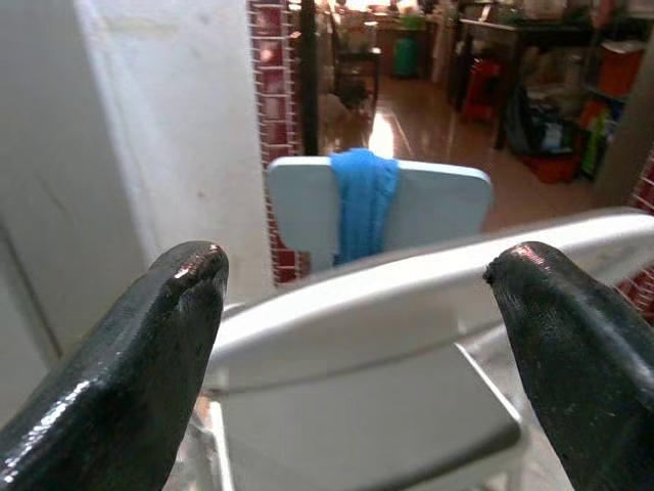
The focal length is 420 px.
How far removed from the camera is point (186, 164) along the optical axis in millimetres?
900

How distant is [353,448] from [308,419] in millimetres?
66

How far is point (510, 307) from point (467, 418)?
48.7 cm

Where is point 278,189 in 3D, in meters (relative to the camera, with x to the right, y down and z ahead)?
(-0.086, -0.092, 0.706)

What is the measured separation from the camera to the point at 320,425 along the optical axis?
0.506m

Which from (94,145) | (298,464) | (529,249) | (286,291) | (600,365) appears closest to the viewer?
(600,365)

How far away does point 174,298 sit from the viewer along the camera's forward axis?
0.073 metres

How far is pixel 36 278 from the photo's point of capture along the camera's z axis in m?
0.593

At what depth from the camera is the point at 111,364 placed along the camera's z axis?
0.190 ft

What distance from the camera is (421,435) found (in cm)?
49.7

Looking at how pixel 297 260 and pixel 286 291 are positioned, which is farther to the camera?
pixel 297 260

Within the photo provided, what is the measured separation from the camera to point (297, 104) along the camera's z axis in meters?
0.821

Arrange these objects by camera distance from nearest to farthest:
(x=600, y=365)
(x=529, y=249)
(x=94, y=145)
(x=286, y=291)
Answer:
(x=600, y=365) → (x=529, y=249) → (x=286, y=291) → (x=94, y=145)

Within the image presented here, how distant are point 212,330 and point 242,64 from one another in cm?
80.8

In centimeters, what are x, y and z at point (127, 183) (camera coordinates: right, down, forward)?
(-45.5, -13.5, 91.8)

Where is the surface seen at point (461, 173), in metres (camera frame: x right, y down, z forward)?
(0.207, -0.109, 0.635)

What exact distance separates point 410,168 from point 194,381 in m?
0.593

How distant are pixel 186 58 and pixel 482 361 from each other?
30.20 inches

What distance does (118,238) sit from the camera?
871 mm

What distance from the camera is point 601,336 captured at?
2.57 inches

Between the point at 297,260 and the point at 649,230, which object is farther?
the point at 297,260

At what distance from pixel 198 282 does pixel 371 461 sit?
46.4 cm

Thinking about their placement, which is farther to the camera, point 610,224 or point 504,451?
point 504,451
